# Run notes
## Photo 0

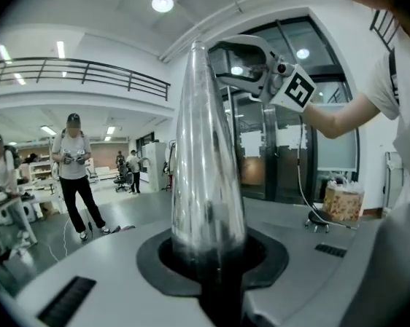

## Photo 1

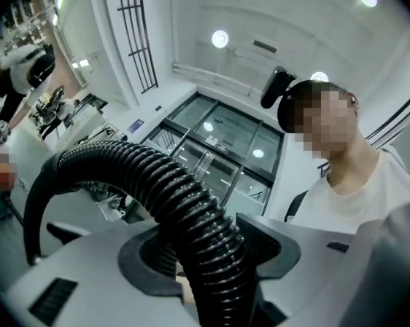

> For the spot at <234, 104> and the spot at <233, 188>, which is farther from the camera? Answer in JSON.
{"result": "spot at <234, 104>"}
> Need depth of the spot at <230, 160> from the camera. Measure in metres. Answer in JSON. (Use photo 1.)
{"result_m": 2.72}
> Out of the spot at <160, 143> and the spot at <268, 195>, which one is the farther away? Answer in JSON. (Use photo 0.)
{"result": "spot at <160, 143>"}
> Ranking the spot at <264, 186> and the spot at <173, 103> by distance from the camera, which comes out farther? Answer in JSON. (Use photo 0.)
{"result": "spot at <173, 103>"}
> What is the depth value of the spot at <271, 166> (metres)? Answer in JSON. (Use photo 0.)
{"result_m": 2.13}
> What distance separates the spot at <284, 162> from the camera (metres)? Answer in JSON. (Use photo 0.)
{"result_m": 1.94}
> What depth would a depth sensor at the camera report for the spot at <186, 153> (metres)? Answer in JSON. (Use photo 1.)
{"result_m": 2.79}
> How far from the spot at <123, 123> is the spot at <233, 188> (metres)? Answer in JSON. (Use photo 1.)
{"result_m": 3.49}
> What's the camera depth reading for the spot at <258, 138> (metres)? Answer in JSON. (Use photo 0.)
{"result_m": 2.24}
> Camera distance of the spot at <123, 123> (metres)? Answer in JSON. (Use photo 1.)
{"result_m": 2.70}
